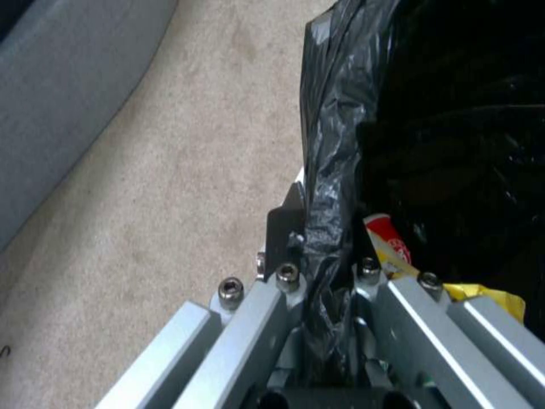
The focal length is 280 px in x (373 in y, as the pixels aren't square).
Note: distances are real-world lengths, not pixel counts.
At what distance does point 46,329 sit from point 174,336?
0.51m

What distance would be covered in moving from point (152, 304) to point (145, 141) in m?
0.25

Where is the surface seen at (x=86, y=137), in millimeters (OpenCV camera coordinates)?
(-372, -107, 555)

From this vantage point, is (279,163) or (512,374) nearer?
(512,374)

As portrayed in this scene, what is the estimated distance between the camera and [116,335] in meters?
0.42

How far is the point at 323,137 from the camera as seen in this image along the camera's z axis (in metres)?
0.11

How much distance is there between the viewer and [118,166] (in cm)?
53.7

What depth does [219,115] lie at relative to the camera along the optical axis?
536 mm

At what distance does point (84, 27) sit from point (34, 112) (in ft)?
0.44

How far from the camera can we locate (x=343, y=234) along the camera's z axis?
104mm

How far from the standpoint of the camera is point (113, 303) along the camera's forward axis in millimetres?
440

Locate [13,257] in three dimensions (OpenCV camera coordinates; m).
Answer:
(-0.469, 0.066, 0.505)

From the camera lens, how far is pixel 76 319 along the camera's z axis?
0.44m

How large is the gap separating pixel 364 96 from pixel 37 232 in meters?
0.63

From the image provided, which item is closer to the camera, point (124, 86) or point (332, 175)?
point (332, 175)

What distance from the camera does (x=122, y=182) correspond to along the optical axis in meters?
0.52

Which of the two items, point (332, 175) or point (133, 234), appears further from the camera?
point (133, 234)
